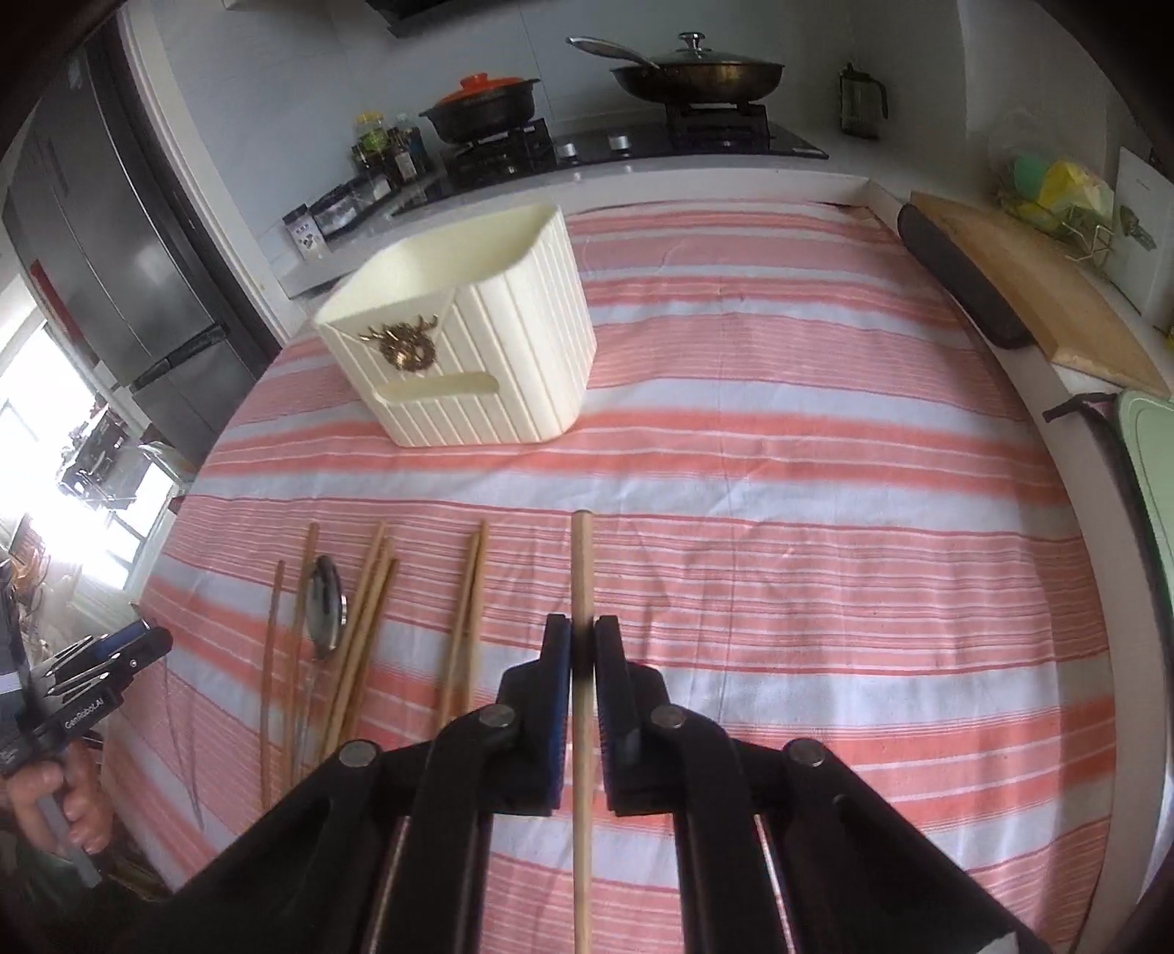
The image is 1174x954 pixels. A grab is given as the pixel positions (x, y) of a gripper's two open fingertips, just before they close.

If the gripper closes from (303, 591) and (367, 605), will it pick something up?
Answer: Yes

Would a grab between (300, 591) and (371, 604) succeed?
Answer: Yes

